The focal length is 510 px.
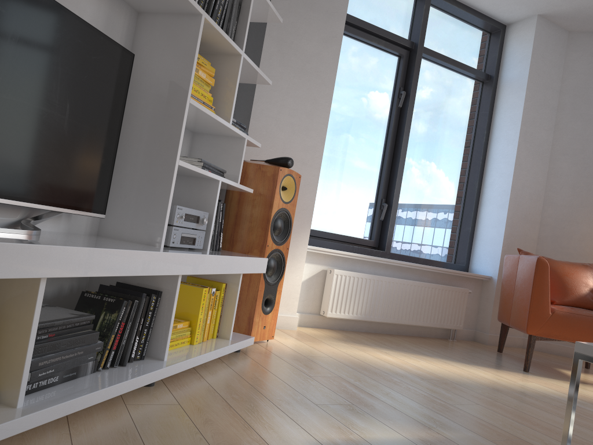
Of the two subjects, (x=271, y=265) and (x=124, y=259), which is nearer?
(x=124, y=259)

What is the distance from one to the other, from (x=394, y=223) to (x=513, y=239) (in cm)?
114

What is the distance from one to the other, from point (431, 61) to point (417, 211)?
137 cm

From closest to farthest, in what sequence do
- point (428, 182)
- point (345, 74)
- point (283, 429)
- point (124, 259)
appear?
1. point (124, 259)
2. point (283, 429)
3. point (345, 74)
4. point (428, 182)

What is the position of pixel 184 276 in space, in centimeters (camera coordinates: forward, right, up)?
(263, -57, -27)

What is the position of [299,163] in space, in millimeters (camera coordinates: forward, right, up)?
(3577, 22, 409)

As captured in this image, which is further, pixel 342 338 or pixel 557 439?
pixel 342 338

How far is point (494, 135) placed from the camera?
4.84 m

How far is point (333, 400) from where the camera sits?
6.83 ft

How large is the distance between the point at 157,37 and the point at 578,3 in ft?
12.7

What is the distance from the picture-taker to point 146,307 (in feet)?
6.22

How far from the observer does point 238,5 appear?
94.8 inches

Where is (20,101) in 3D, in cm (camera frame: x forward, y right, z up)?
(149, -80, 35)

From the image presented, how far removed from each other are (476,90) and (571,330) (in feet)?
8.24

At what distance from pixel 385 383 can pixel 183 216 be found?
1.27 metres

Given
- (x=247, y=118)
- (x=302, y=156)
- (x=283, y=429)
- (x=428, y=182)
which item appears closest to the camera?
(x=283, y=429)

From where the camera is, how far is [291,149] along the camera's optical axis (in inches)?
139

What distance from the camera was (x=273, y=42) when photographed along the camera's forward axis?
3.44 meters

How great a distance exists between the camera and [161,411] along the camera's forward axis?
1.65 m

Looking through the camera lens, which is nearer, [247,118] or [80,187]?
[80,187]

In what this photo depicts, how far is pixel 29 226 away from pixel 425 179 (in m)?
3.73

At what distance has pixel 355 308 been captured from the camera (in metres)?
3.90

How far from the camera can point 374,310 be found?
13.1 feet
